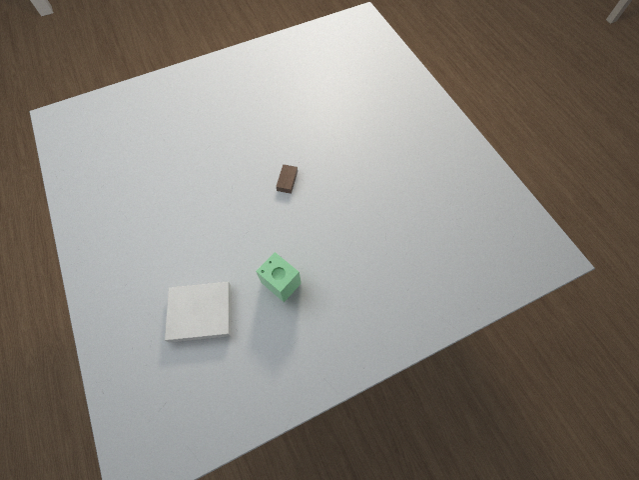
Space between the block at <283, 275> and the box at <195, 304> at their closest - 6.8 cm
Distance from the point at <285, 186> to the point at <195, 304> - 35.2 cm
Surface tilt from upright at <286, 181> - 89 degrees
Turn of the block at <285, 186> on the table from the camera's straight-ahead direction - 13 degrees
